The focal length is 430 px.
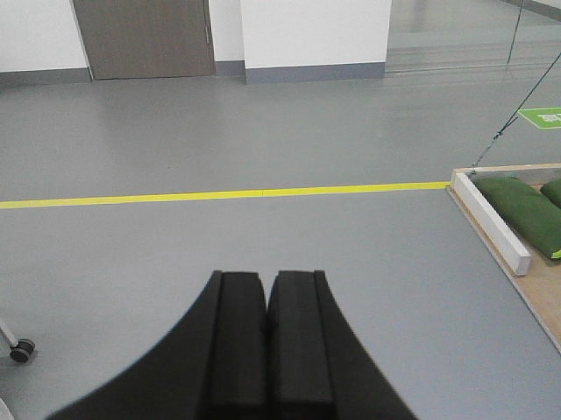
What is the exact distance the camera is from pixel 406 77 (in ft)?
9.669

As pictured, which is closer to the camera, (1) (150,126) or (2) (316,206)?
(2) (316,206)

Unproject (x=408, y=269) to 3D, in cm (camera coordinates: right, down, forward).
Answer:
(44.4, 25.4, 139.0)

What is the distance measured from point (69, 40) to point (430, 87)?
2512 mm

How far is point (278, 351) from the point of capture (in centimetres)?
9.7

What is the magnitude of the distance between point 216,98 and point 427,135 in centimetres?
133.4

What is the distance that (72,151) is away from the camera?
2.260m

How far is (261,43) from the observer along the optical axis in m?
2.882

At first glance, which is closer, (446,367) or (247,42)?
(446,367)

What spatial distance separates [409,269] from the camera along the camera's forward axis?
4.559 feet

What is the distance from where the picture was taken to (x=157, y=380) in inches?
3.41

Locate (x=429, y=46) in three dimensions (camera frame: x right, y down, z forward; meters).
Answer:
(1.132, -1.017, 3.069)

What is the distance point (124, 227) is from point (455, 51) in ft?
8.579

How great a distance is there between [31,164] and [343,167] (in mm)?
1523

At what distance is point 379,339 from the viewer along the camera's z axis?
1172 mm

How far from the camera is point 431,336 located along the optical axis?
1168 millimetres

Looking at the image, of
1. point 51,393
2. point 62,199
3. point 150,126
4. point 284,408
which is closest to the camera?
point 284,408

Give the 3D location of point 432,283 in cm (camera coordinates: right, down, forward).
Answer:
(49.9, 28.6, 133.1)

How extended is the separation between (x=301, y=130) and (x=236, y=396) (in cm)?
228.0

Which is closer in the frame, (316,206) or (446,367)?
(446,367)

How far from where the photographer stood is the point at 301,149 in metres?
2.148

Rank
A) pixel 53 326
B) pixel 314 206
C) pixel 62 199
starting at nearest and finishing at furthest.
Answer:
1. pixel 53 326
2. pixel 314 206
3. pixel 62 199

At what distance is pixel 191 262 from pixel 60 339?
0.442 metres
